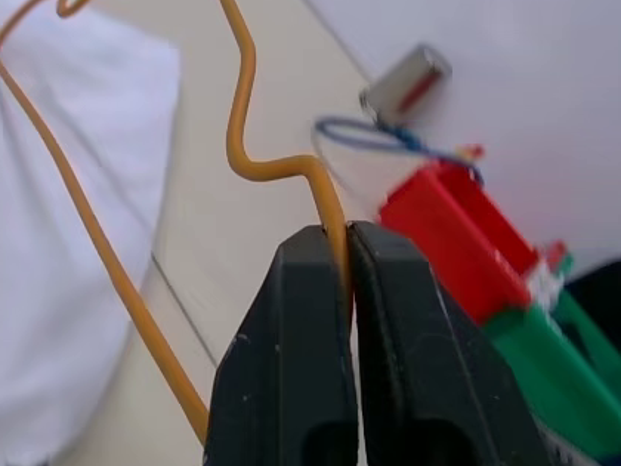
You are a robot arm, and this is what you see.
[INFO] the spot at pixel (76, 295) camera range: 245 mm.
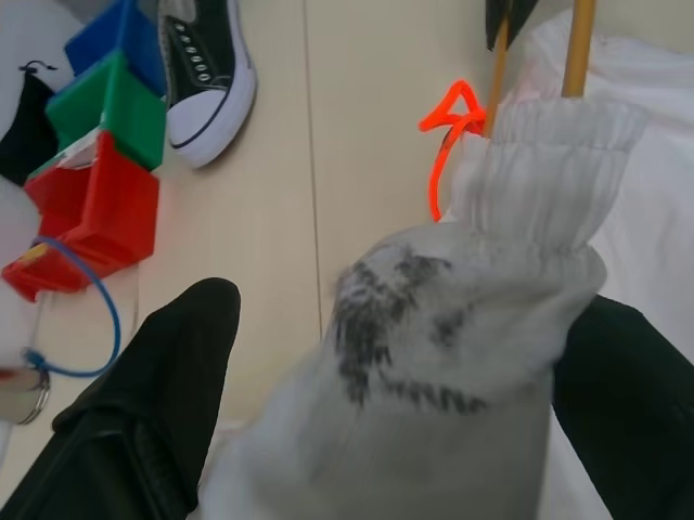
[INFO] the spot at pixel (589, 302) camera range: 75 mm.
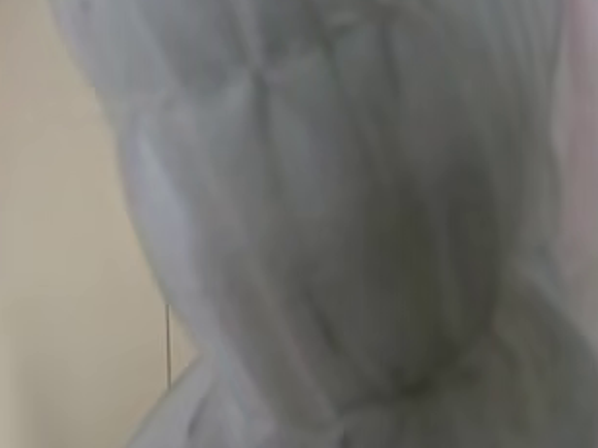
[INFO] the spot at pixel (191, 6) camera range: 64 mm.
